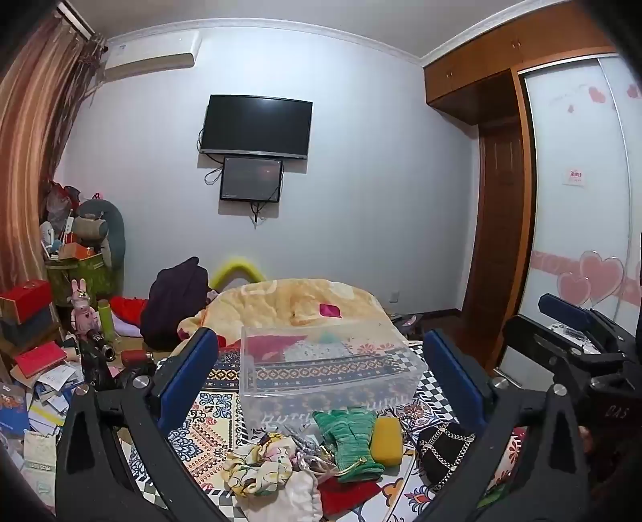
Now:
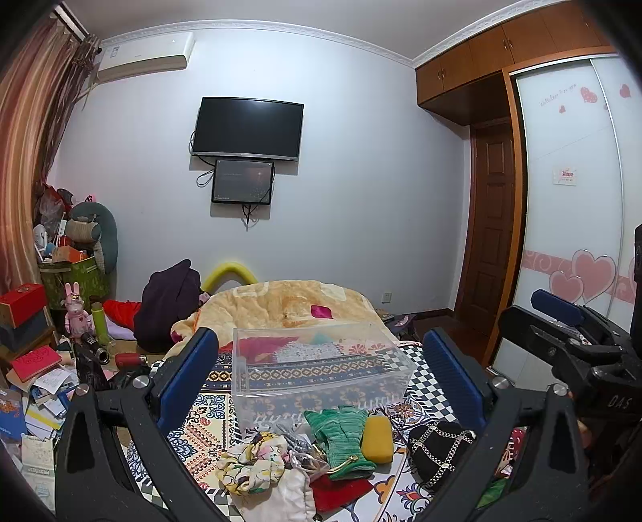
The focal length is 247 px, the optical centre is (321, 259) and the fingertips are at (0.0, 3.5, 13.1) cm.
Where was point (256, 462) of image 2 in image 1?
[263, 464]
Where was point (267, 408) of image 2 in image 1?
[274, 408]
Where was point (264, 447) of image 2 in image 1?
[272, 448]
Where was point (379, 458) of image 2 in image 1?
[388, 460]
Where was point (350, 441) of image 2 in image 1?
[359, 443]
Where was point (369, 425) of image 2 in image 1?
[378, 426]
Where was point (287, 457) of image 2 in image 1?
[294, 458]
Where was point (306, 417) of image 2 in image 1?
[314, 417]
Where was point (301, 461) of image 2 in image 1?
[309, 463]
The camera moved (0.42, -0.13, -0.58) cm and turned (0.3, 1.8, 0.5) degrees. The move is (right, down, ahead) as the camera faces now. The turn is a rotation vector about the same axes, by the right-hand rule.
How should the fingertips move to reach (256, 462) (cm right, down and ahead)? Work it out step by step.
Match in image 1: (263, 464)
Lens distortion: too large to triangulate
Depth: about 16.6 cm
Right of the camera: about -6.1 cm
Down from the camera: about 19.0 cm
Offset = (right, down, depth) - fingertips = (-6.1, 19.0, 16.6) - (0.0, 3.5, 13.1) = (-6.1, 15.5, 3.5) cm
Between the fingers? no
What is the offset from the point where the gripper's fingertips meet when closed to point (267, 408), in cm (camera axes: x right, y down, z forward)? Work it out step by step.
Match in image 1: (274, 408)
Lens distortion: too large to triangulate
Depth: about 25.8 cm
Right of the camera: about -6.7 cm
Down from the camera: about 18.4 cm
Offset = (right, down, depth) - fingertips = (-6.7, 18.4, 25.8) - (0.0, 3.5, 13.1) = (-6.7, 14.9, 12.7) cm
Between the fingers? no
